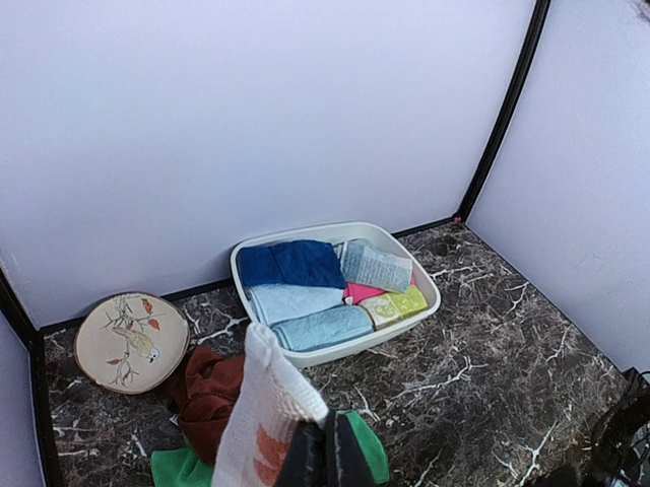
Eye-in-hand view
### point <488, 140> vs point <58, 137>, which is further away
point <488, 140>

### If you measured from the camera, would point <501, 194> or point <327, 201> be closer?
point <327, 201>

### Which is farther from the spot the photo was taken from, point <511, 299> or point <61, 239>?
point <511, 299>

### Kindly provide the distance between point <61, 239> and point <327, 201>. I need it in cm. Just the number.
50.6

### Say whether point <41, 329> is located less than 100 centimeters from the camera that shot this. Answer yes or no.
Yes

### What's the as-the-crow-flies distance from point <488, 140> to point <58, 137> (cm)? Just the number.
102.6

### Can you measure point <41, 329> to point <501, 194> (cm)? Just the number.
120.9

